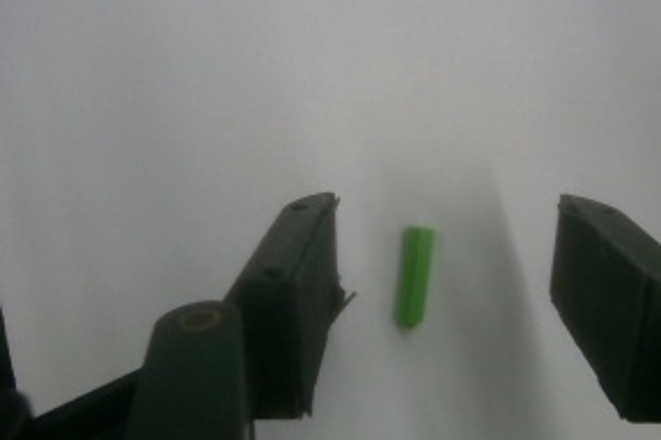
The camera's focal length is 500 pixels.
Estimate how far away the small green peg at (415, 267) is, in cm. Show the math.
Actual size ≈ 2.6 cm
Edges: (408, 329), (420, 227)
Size in pixels = √((420 - 408)² + (329 - 227)²) = 103 px
Depth = focal length · actual size / size in pixels = 500 · 2.6 / 103 = 12.6 cm
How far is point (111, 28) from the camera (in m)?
0.137
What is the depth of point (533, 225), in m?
0.132
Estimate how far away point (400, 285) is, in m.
0.130
